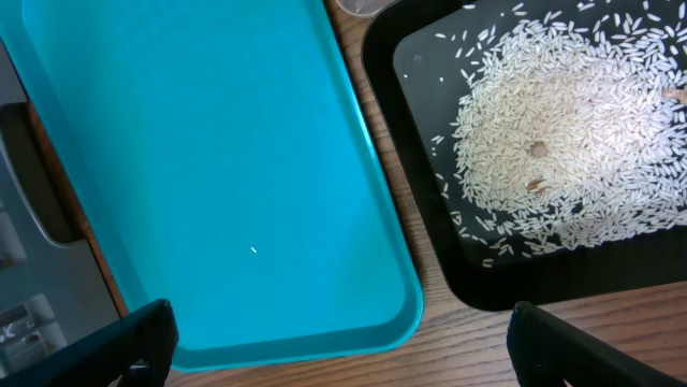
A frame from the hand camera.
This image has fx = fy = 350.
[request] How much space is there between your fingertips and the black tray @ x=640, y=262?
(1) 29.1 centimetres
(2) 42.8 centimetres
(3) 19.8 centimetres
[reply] (3)
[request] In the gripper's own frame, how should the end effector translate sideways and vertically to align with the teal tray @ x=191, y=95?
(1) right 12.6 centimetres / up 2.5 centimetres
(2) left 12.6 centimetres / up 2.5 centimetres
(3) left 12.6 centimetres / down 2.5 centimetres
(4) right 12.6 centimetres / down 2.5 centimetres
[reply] (2)
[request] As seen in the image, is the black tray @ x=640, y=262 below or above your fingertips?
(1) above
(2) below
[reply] (1)
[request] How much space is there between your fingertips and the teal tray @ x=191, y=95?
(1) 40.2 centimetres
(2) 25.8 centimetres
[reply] (2)
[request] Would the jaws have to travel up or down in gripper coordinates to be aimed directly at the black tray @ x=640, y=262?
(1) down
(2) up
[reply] (1)
